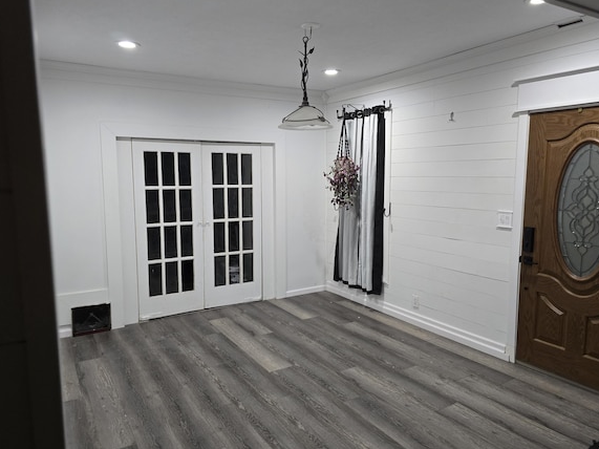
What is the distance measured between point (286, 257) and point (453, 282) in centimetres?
230

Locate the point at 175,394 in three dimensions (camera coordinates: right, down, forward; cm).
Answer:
(-94, 129, 324)

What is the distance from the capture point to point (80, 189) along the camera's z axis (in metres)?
4.39

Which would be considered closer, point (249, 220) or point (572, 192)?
point (572, 192)

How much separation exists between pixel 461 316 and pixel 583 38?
252 cm

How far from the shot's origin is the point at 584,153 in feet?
10.3

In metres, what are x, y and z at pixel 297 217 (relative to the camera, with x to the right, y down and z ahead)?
(-0.03, -0.09, 5.76)

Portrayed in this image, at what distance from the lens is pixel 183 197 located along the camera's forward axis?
16.4ft

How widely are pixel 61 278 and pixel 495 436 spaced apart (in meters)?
4.15

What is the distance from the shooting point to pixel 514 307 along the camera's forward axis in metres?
3.64

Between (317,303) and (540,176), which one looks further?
(317,303)

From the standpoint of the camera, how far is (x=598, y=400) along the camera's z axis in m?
3.09

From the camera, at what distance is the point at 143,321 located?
485 centimetres

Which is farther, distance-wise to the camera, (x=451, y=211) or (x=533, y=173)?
(x=451, y=211)

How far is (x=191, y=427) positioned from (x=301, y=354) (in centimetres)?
137

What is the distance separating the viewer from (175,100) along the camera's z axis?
482 centimetres

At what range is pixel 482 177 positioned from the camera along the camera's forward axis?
381 cm

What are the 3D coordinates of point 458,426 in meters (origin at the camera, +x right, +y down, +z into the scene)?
(1.05, 1.33, 2.80)

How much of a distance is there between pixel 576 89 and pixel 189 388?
3678 mm

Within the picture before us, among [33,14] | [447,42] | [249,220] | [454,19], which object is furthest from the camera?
[249,220]

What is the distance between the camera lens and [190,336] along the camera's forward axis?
4424 mm

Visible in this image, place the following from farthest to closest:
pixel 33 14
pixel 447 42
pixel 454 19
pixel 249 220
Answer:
1. pixel 249 220
2. pixel 447 42
3. pixel 454 19
4. pixel 33 14

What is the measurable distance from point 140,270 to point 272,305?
166cm
